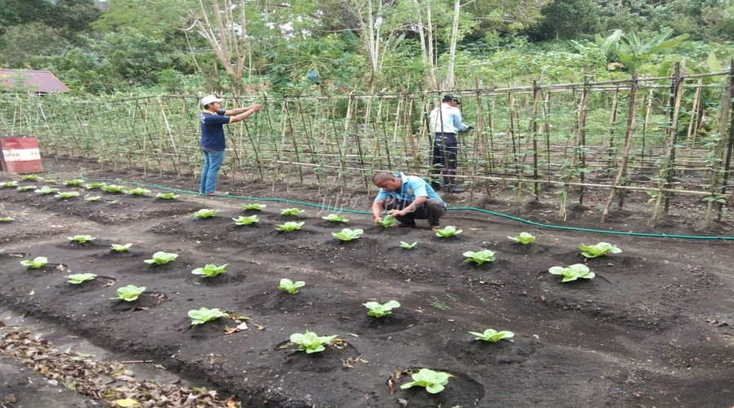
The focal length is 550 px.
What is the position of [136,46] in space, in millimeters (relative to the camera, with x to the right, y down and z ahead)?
(-8979, -6119, 21578)

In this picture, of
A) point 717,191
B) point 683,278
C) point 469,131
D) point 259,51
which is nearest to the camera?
point 683,278

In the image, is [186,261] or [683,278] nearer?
[683,278]

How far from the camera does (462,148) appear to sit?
7.38 metres

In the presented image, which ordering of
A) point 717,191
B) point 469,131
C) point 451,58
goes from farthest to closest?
1. point 451,58
2. point 469,131
3. point 717,191

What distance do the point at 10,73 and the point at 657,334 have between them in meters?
19.3

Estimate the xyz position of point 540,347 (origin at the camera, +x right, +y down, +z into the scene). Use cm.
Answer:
(101, 83, 321)

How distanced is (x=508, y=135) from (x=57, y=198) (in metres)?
6.62

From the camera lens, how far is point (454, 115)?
24.4ft

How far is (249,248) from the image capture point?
5.77 meters

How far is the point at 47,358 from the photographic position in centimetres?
350

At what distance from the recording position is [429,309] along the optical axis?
3.90m

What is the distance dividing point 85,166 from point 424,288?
36.2ft

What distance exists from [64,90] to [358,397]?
65.2ft

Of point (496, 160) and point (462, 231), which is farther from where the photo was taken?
point (496, 160)

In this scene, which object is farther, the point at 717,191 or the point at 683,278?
the point at 717,191

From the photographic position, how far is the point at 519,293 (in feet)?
13.9

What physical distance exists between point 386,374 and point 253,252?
298 centimetres

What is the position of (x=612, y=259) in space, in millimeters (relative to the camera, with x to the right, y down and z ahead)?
(1993, 446, 4488)

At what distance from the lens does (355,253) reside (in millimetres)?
5254

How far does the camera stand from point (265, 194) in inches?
338

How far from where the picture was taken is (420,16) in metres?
14.7

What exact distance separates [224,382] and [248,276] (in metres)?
1.73
